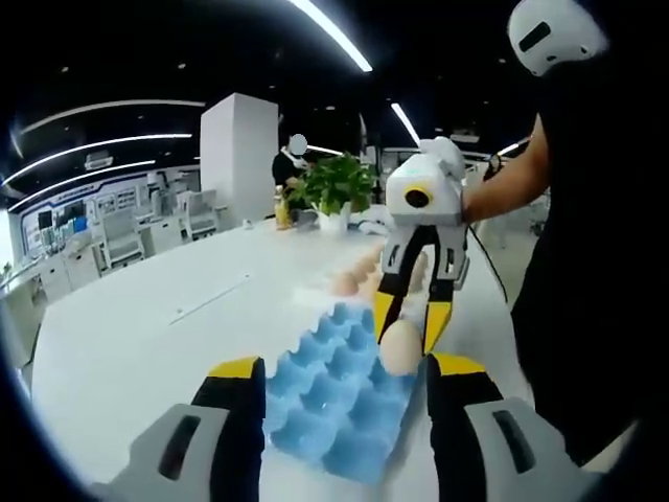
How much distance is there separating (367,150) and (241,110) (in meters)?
1.995

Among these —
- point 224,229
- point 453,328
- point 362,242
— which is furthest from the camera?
point 224,229

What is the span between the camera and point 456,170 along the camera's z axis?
17.3cm

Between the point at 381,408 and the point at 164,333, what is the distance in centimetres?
36.4

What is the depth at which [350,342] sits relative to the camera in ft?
0.836

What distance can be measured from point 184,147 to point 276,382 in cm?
613.8

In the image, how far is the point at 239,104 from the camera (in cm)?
237.6

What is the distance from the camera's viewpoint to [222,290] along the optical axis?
44.4 cm

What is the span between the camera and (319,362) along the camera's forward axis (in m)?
0.220

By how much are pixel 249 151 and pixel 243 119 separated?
19.73 inches

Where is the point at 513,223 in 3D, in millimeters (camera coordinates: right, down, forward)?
(3980, -756, 3965)

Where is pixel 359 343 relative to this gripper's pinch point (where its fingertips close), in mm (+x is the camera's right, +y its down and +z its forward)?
(24, 57, 134)

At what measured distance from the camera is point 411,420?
169 millimetres

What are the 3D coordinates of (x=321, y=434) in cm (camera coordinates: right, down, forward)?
(-1.7, 14.9, 14.1)

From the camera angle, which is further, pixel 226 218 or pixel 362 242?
pixel 226 218

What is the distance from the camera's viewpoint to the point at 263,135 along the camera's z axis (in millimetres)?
2908

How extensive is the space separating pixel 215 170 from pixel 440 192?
3.482m

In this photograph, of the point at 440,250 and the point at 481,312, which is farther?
the point at 481,312

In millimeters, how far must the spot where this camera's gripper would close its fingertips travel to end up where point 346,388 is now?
99

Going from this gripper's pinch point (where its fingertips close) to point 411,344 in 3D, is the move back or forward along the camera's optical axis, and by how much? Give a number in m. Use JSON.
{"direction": "forward", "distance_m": 0.044}

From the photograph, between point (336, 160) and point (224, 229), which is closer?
point (336, 160)

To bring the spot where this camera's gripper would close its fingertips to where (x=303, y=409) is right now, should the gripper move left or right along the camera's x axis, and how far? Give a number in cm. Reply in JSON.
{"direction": "left", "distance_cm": 3.1}

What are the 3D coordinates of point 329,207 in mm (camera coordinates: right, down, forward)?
(-44, -181, 821)

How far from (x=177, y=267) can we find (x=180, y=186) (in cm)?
606.9

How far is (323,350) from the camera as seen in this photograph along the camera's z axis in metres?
0.247

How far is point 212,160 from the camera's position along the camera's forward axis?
8.997 ft

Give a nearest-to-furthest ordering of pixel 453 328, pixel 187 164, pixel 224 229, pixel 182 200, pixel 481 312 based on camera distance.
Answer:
pixel 453 328, pixel 481 312, pixel 182 200, pixel 224 229, pixel 187 164
